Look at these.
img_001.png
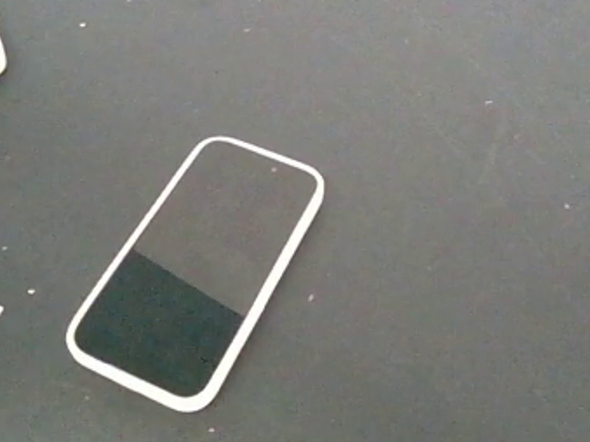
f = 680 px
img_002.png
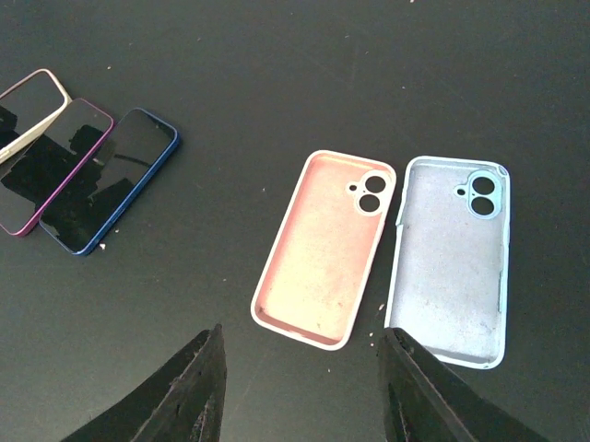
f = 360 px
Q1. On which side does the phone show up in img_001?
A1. Left.

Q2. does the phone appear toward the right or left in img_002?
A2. Left.

